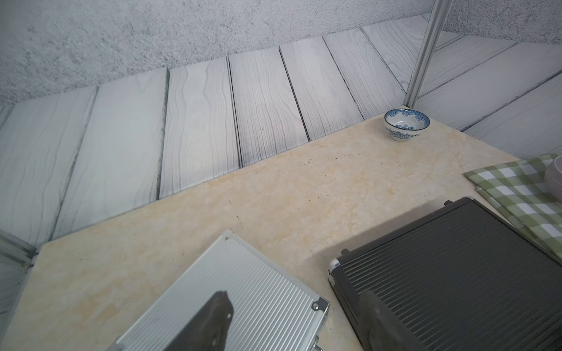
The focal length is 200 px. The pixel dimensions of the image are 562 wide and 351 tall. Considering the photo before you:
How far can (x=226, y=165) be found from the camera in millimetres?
532

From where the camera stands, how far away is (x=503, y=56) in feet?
1.681

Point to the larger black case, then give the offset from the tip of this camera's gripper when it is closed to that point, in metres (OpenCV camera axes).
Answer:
(456, 273), offset (0.231, 0.061, 0.174)

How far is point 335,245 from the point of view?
1.219 feet

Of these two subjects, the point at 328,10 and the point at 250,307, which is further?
the point at 328,10

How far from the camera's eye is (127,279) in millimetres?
350

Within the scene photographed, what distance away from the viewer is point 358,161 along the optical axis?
20.76 inches

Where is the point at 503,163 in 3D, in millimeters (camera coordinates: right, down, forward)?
(535, -56, 488)

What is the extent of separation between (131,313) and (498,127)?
0.940 meters

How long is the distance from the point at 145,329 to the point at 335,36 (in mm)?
671

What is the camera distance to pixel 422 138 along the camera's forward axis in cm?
57.5

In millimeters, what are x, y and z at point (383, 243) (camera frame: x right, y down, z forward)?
(149, 83, 307)

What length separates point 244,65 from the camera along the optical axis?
1.443ft

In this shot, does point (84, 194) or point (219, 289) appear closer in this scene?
point (219, 289)

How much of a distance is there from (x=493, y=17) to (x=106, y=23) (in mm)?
872

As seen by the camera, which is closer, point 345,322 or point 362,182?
point 345,322

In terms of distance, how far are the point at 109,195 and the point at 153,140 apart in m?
0.148

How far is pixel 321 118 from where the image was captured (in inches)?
23.85
